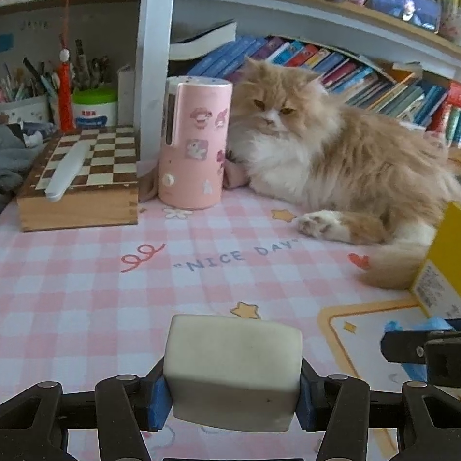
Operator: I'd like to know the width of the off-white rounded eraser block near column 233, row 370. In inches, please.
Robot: Just about 2 in.
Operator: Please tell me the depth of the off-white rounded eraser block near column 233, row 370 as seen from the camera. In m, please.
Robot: Roughly 0.12 m.
